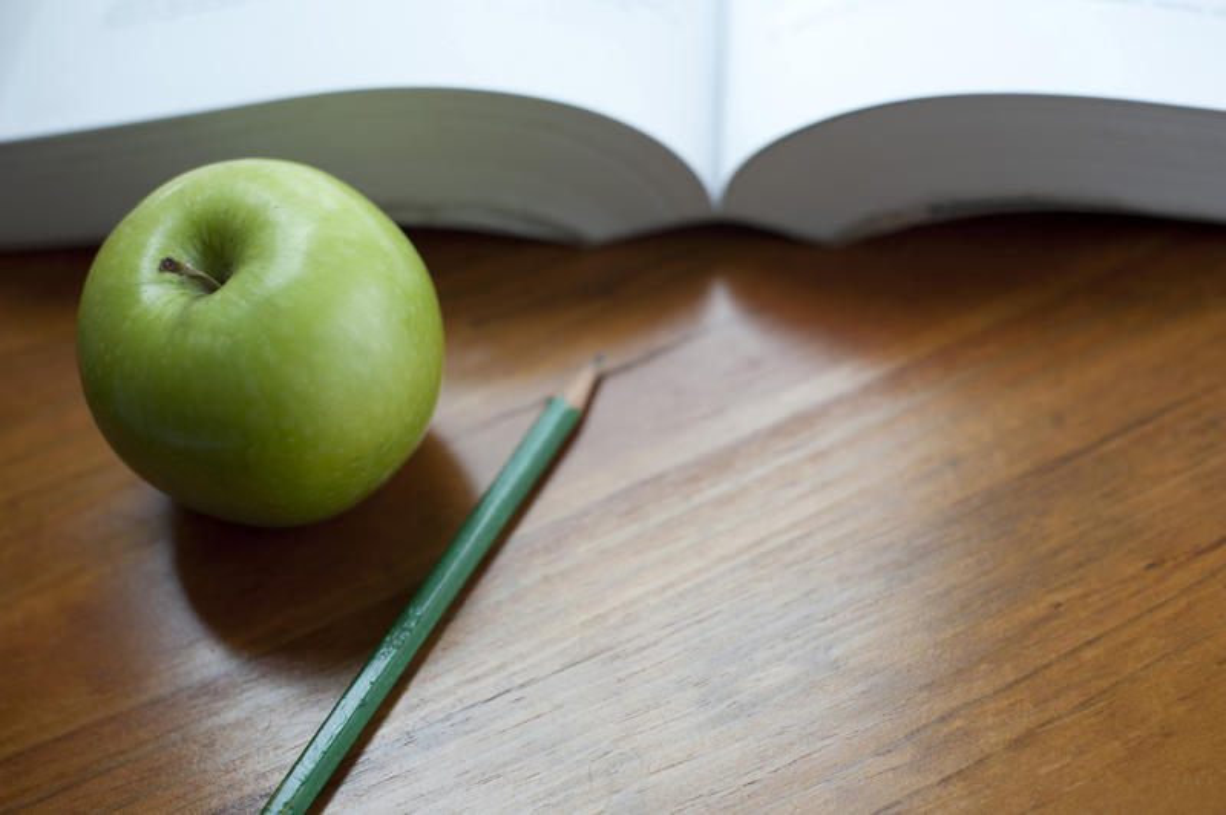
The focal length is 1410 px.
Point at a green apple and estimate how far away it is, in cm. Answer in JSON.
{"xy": [261, 343], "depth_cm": 27.6}
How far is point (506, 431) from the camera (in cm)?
33.9
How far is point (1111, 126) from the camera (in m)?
0.333
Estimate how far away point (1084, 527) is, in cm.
31.0
